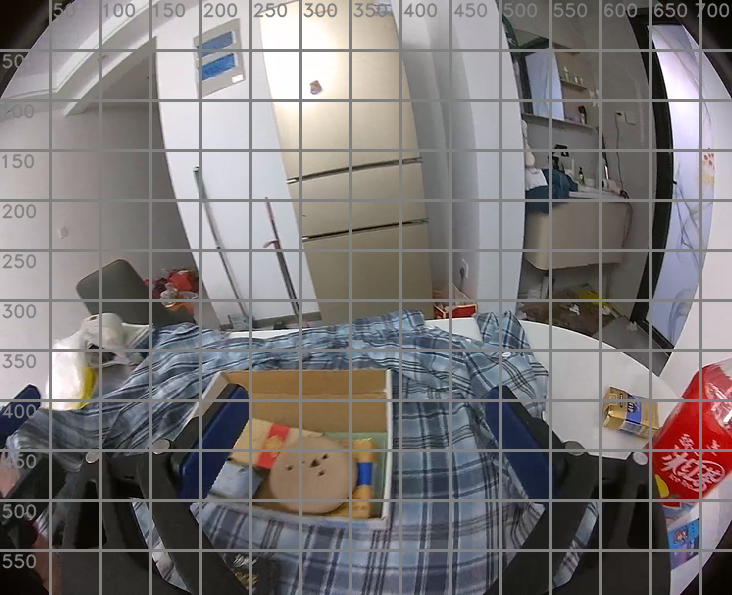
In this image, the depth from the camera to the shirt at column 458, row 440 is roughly 0.259 metres.
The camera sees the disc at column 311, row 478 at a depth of 0.210 metres.
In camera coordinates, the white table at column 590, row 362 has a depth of 0.310 metres.
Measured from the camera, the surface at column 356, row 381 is 0.338 metres away.
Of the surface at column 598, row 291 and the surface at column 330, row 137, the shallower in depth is the surface at column 330, row 137.
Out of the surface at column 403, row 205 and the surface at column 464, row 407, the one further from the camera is the surface at column 403, row 205.
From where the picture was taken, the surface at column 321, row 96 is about 0.813 metres away.
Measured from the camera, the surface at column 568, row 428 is 0.239 metres away.
